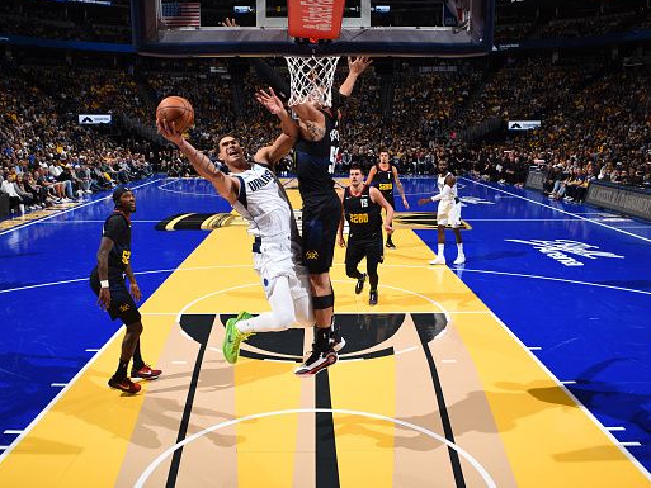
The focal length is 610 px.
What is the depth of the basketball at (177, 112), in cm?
452.3
